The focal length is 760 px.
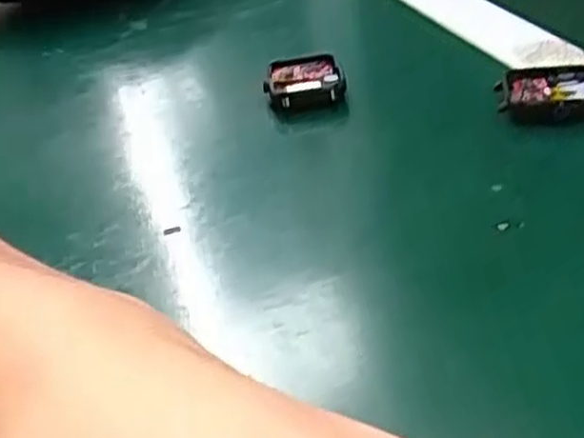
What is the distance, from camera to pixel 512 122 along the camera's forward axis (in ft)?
1.096

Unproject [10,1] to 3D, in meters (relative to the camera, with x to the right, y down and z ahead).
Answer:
(-0.191, -0.148, 0.527)

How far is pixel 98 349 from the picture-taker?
5.77 inches

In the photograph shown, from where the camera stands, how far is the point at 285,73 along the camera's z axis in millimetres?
379

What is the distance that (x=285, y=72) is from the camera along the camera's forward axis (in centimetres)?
37.9

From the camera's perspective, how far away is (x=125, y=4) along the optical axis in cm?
57.1

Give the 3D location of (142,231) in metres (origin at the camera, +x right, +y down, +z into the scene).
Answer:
(-0.057, 0.005, 0.293)

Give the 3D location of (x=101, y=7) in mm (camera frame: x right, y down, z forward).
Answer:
(-138, -154, 562)

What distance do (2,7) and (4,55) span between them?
67 mm

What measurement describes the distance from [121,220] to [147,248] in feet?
0.082

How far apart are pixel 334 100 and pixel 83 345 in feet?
0.772

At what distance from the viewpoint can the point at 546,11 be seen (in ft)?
1.742

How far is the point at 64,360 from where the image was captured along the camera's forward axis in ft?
0.472

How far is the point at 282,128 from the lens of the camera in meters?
0.359

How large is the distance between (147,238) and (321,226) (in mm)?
493

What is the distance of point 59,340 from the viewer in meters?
0.149
